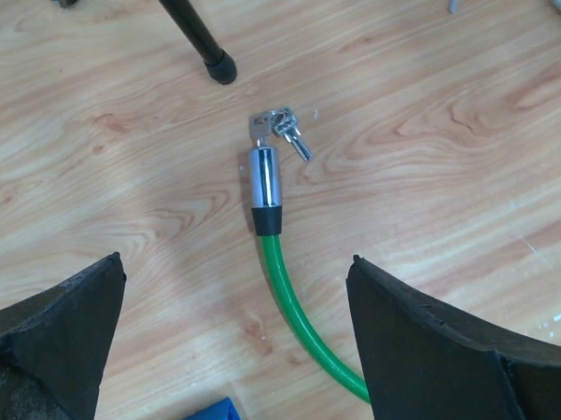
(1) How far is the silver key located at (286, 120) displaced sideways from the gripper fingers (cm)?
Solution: 3.3 right
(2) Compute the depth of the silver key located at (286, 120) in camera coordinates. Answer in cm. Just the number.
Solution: 28.1
